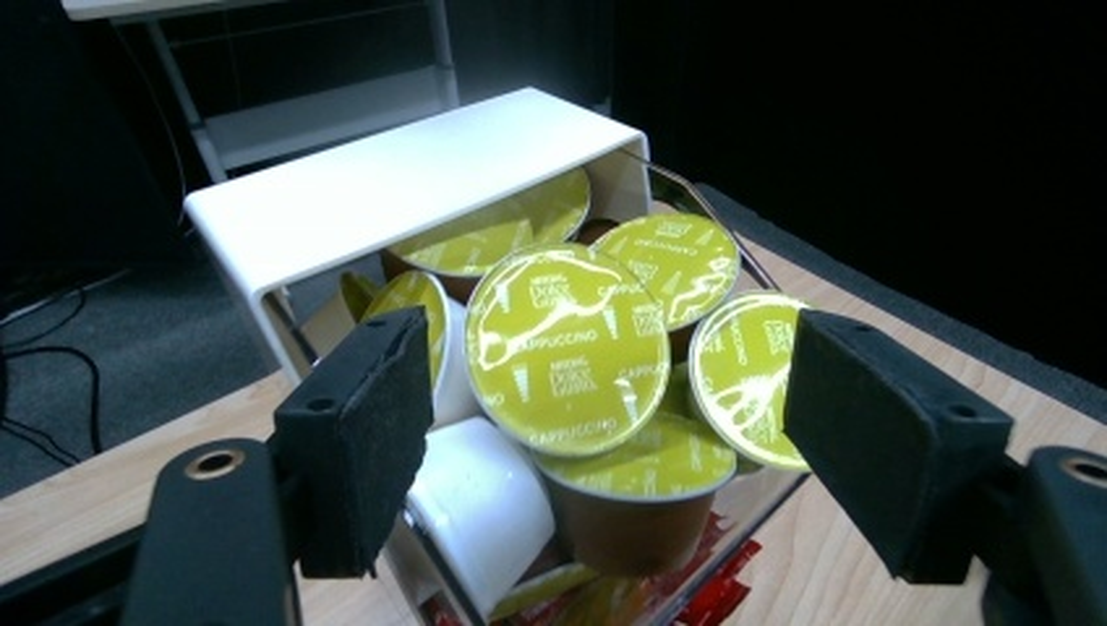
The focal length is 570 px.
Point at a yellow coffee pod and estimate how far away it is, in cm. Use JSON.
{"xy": [567, 342], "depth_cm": 13.7}
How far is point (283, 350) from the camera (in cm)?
14.1
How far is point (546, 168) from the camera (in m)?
0.179
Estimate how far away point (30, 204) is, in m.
1.337
